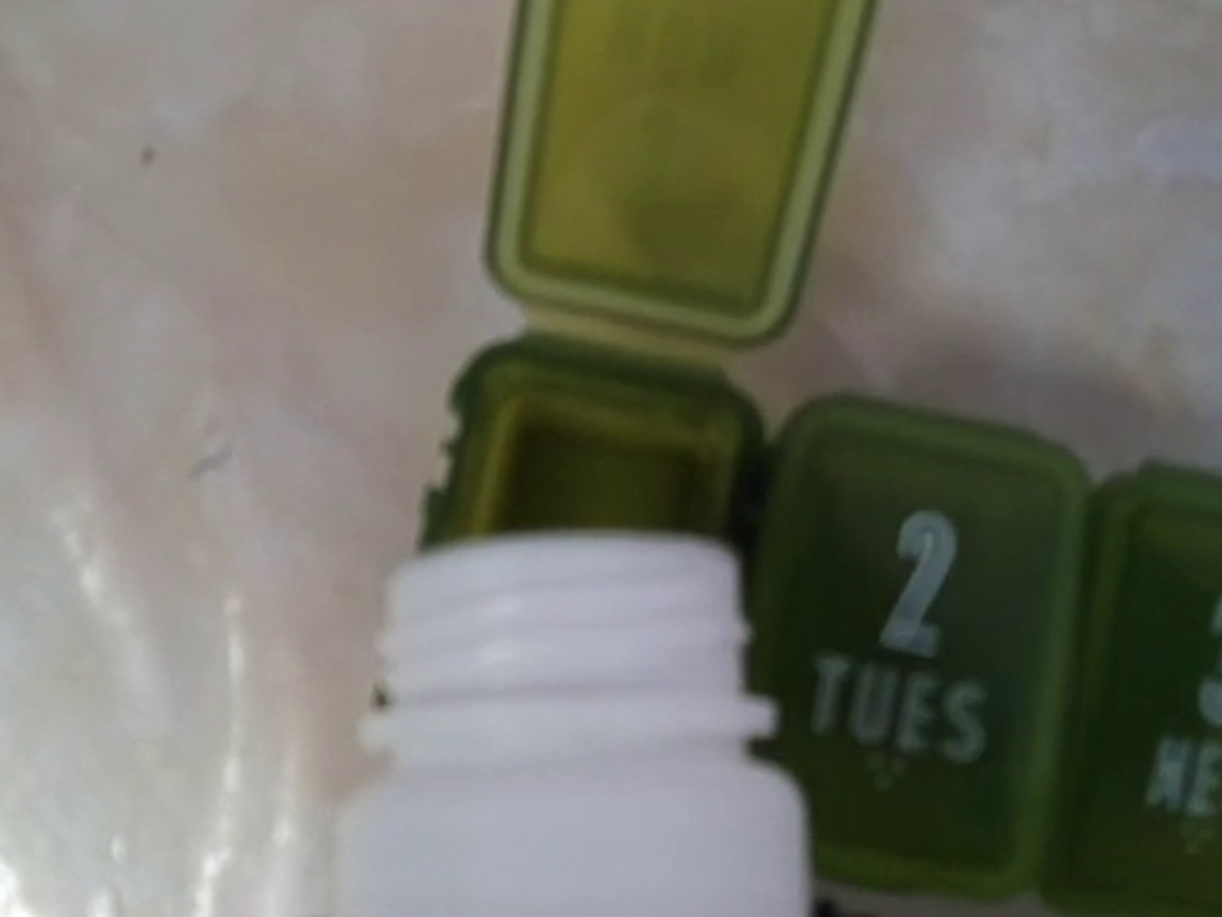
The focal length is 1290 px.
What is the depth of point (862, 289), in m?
0.139
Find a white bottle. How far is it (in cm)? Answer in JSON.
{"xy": [574, 766], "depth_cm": 7.8}
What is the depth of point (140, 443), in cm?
14.0
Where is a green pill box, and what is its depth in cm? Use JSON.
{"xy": [943, 678], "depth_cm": 10.1}
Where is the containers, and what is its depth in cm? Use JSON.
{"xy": [920, 630], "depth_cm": 10.3}
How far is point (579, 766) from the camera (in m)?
0.078
